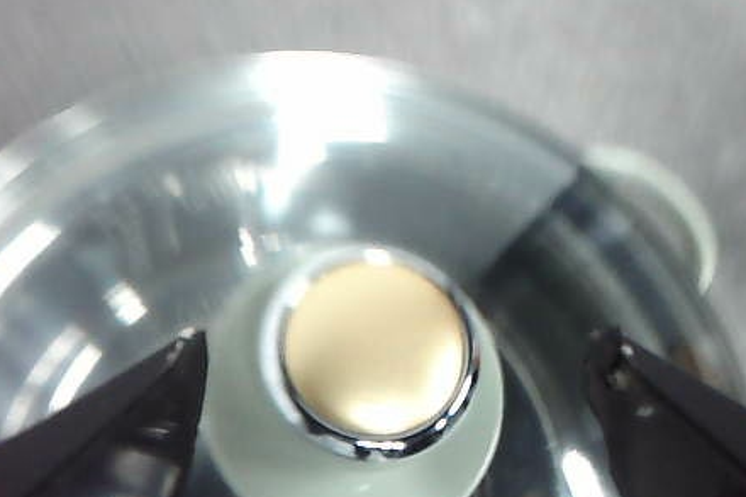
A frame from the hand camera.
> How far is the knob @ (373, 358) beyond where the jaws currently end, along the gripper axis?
22 mm
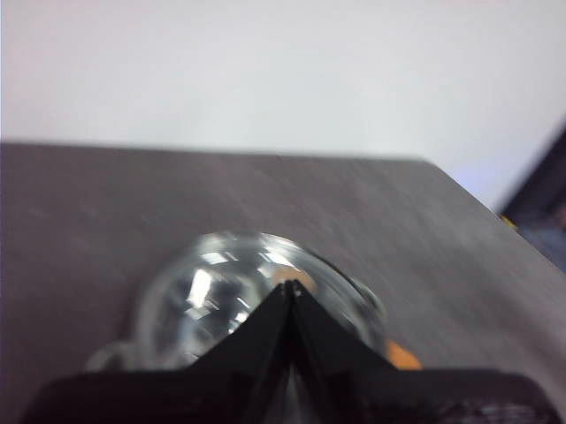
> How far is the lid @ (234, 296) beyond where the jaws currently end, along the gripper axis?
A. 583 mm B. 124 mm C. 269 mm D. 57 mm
C
